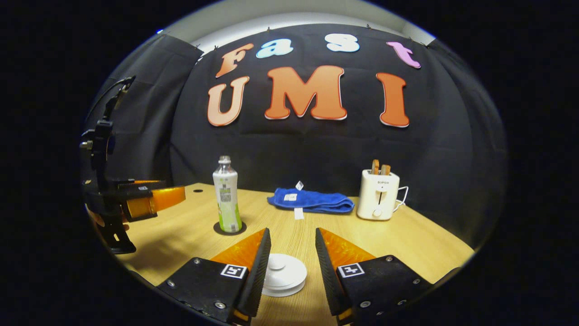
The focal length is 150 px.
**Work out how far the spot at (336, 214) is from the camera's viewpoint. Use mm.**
422

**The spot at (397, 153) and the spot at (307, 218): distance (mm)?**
461

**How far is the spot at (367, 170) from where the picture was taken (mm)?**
496

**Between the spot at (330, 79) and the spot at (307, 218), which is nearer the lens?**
spot at (307, 218)

